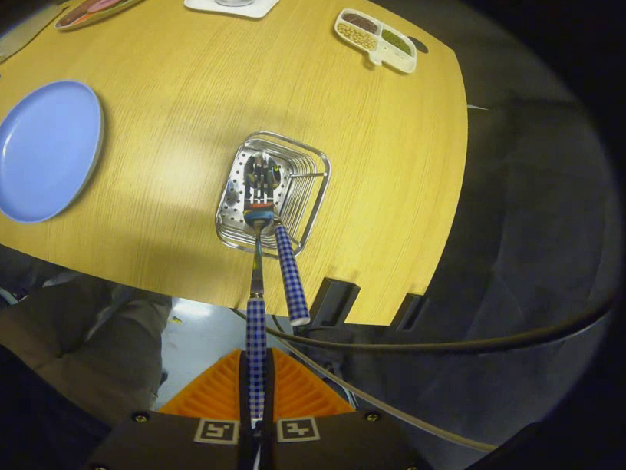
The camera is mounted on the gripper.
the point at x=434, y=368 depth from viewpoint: 69.0 cm
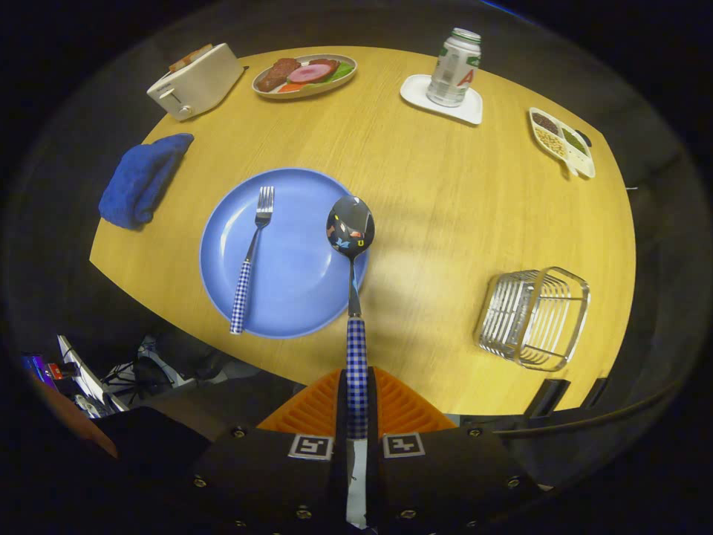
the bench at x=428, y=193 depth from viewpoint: 28.3 cm
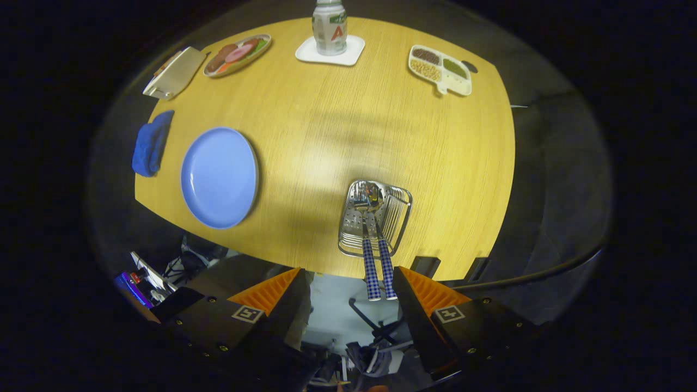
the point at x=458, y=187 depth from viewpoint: 29.9 cm
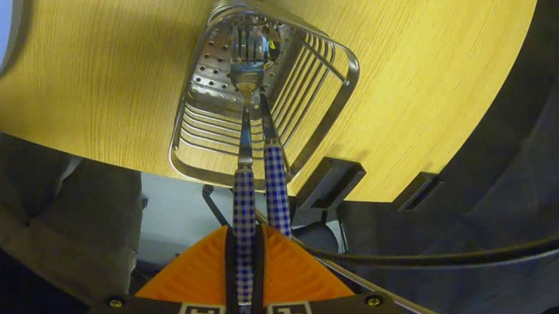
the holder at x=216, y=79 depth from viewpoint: 21.5 cm
